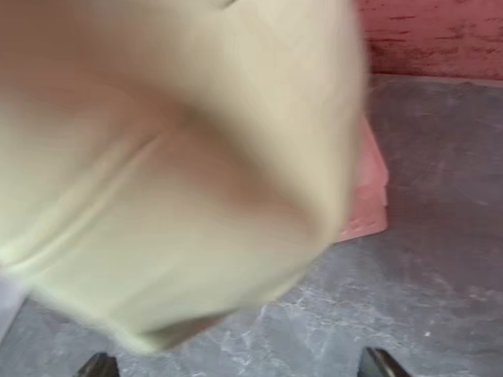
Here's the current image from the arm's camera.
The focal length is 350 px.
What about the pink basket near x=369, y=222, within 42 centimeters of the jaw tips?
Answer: yes
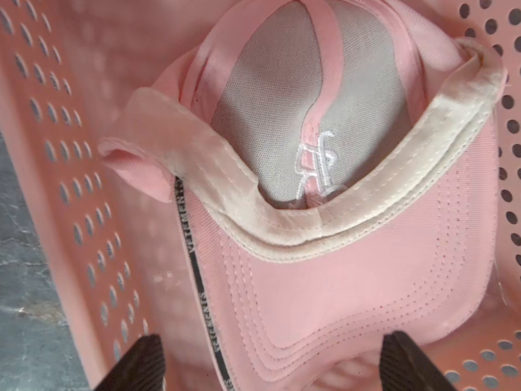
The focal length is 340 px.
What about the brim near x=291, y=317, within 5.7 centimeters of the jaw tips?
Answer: no
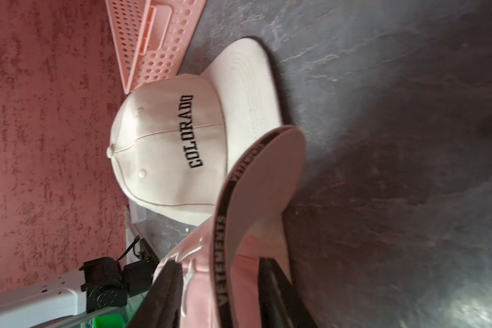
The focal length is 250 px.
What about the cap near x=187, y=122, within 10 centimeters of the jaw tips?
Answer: no
